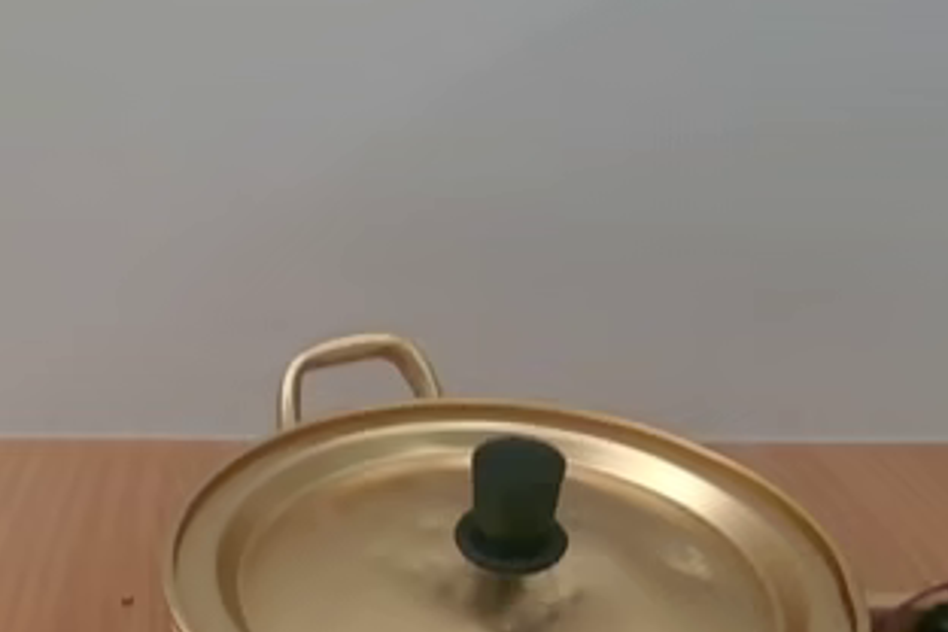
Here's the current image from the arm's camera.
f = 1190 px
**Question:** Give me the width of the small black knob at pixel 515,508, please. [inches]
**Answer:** 0.8 inches

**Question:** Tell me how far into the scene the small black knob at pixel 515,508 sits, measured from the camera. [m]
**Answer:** 0.280 metres

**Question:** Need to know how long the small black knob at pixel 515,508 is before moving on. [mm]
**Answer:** 35 millimetres

